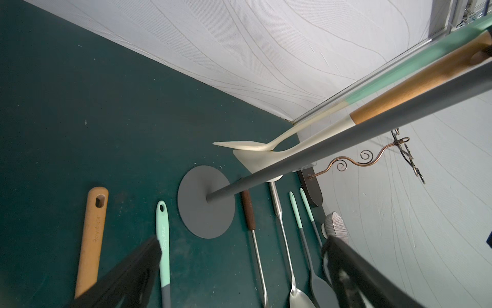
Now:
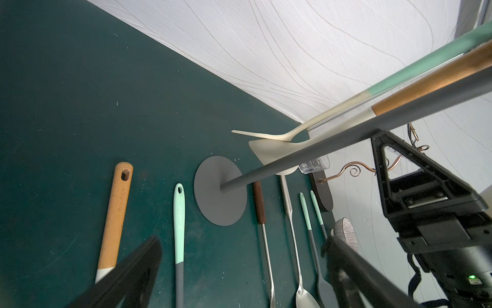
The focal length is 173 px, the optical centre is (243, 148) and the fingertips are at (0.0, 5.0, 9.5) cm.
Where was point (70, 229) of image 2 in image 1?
[38, 270]
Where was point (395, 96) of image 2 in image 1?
[372, 104]
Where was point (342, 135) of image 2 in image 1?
[324, 145]
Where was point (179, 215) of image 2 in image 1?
[162, 236]
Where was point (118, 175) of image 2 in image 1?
[92, 202]
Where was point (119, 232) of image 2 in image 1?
[96, 264]
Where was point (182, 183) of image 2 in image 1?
[164, 200]
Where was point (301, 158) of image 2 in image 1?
[287, 167]
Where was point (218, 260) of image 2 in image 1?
[208, 275]
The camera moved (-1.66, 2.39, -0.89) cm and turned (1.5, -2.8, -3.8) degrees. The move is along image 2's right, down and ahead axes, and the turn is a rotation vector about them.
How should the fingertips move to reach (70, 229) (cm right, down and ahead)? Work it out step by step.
Same point in image 1: (38, 270)
Lens distortion: small, but non-square pixels can throw off triangulation
Depth ≈ 20.0 cm
Right of the camera ≈ -20.0 cm
Down from the camera ≈ 8.9 cm
Offset = (right, down, depth) - fingertips = (-20.0, 8.9, 20.0) - (0.0, 5.0, 9.5) = (-20.0, 3.9, 10.5) cm
Between the fingers? no
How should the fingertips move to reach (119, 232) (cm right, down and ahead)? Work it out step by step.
Same point in image 1: (96, 264)
Lens distortion: small
Without the rotation = (96, 264) rotated by (-1.5, 2.8, 3.8) degrees = (100, 256)
Parallax in y = 256 - 232 = 24 px
Pixels from centre = 256 - 148 = 108 px
Depth = (focal length · move down - pixels from centre · move ahead) / parallax = (173 · 2.39 - 108 · (-0.89)) / 24 = (413.47 - (-96.12)) / 24 = 509.59 / 24 = 21.2 cm
Right of the camera ≈ -15.2 cm
Down from the camera ≈ 9.6 cm
Offset = (right, down, depth) - fingertips = (-15.2, 9.6, 21.2) - (0.0, 5.0, 9.5) = (-15.2, 4.6, 11.7) cm
Between the fingers? no
